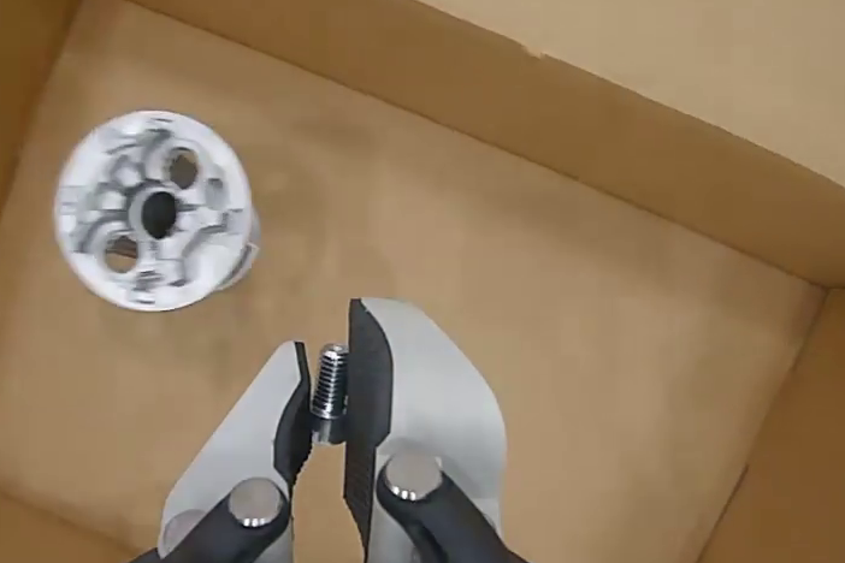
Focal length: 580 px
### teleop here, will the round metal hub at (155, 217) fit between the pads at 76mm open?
Yes

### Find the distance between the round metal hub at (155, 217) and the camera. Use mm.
163mm

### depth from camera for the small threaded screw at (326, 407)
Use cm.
11cm

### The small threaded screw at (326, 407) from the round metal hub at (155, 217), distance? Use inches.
3in

